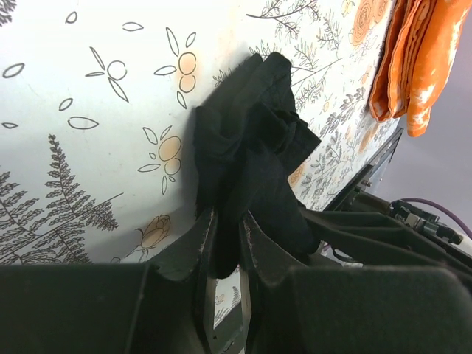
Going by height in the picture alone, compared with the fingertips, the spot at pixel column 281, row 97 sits higher.
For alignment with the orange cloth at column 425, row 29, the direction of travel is right.
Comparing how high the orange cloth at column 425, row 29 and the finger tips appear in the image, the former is higher.
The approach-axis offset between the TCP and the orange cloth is 22.6cm.
